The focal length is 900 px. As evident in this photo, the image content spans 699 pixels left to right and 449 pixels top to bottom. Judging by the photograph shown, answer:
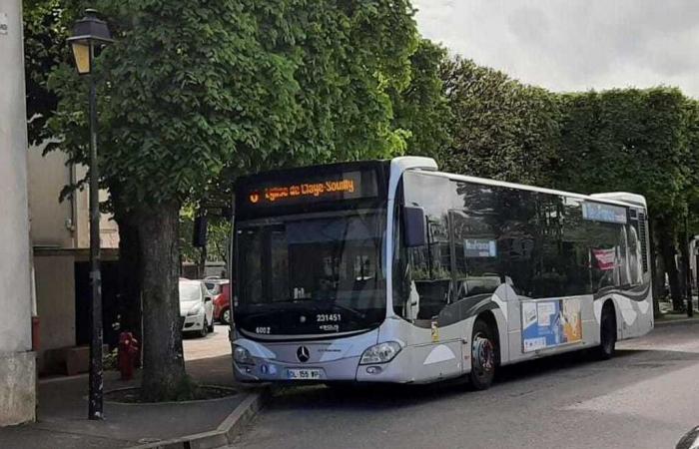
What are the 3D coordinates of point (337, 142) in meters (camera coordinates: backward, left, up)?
(-14.45, 0.20, 1.32)

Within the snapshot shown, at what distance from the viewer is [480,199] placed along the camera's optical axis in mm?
14320

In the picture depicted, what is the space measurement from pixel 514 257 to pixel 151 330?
607 cm

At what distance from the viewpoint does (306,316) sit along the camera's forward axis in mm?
12172

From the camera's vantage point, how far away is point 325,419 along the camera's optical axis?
11656mm

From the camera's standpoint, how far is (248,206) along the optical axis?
42.1ft

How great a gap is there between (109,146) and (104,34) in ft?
5.24

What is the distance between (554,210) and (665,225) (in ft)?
62.1

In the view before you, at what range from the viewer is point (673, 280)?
37.8m

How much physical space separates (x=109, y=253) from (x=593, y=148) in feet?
55.1

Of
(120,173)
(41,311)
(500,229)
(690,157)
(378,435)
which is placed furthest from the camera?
(690,157)

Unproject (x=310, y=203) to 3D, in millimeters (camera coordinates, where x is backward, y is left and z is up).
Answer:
(-12430, 542, 295)

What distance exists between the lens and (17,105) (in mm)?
11234

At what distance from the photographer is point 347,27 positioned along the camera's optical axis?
46.1ft

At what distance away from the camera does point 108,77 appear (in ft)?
38.8

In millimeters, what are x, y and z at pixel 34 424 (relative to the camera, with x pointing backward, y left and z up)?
(-10945, 3814, -2424)

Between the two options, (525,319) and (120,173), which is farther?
(525,319)

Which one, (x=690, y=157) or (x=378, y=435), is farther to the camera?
(x=690, y=157)

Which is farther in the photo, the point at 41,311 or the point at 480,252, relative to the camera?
the point at 41,311

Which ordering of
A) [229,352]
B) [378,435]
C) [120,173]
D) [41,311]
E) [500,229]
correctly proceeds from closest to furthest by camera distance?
[378,435]
[120,173]
[500,229]
[41,311]
[229,352]

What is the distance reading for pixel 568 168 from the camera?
30375 millimetres

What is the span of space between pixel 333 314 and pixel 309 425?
60.5 inches

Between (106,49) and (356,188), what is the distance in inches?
149
